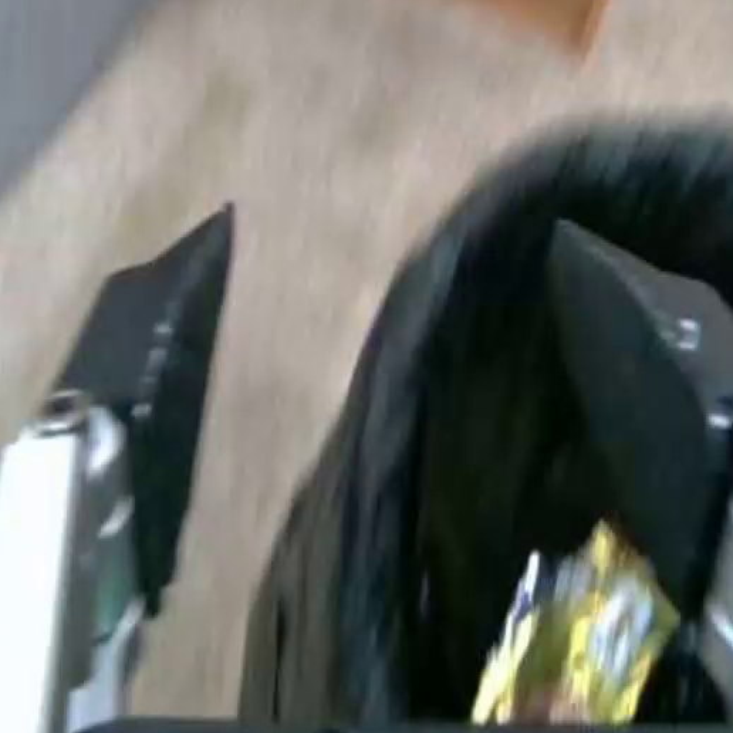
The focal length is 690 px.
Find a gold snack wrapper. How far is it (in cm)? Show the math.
Location: (593, 621)
Endpoints: (510, 610), (651, 669)
Span in pixels = √((651 - 510)² + (669 - 610)²) = 153 px
Real span ≈ 6.7 cm
Distance = focal length × real span / span in pixels = 690 × 6.7 / 153 = 30.2 cm
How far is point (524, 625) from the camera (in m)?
0.327
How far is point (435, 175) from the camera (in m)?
0.591
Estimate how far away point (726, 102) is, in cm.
69.6
